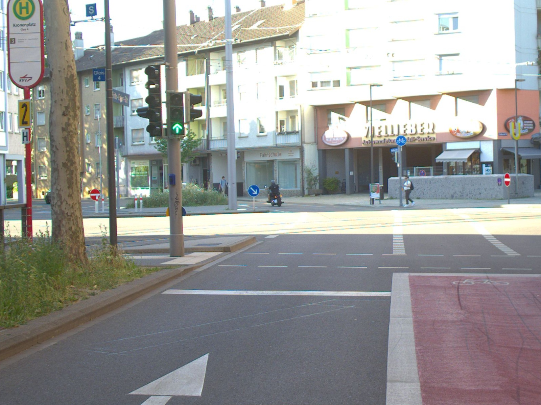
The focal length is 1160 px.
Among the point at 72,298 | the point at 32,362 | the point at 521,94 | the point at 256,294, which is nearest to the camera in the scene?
the point at 32,362

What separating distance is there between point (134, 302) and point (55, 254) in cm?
113

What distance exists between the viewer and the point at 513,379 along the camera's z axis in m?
8.81

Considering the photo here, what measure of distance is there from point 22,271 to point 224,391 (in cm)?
442

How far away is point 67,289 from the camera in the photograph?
13.2 metres

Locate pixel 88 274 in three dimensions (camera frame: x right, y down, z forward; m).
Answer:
(-2.41, 0.95, 15.37)

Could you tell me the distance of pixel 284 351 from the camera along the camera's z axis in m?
10.2

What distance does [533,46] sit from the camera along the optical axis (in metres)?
77.9

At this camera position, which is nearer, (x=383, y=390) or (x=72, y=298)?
(x=383, y=390)

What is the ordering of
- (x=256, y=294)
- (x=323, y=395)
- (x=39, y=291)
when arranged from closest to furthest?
(x=323, y=395), (x=39, y=291), (x=256, y=294)

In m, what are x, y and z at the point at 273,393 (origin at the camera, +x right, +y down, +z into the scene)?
(0.02, 1.37, 8.31)

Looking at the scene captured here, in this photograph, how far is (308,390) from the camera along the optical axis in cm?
835

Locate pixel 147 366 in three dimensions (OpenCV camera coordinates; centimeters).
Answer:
(-99, 131, 933)

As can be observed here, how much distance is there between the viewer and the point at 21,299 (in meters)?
11.7

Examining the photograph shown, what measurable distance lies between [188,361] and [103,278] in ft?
19.5

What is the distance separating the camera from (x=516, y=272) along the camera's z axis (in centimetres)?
1825

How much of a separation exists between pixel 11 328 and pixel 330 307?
4.25 metres

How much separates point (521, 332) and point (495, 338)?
1.95 ft

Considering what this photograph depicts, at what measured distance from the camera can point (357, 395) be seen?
823 centimetres

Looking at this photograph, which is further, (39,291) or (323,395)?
(39,291)

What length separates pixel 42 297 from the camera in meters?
11.9

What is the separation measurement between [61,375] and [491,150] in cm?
7056

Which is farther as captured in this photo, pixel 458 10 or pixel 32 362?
pixel 458 10
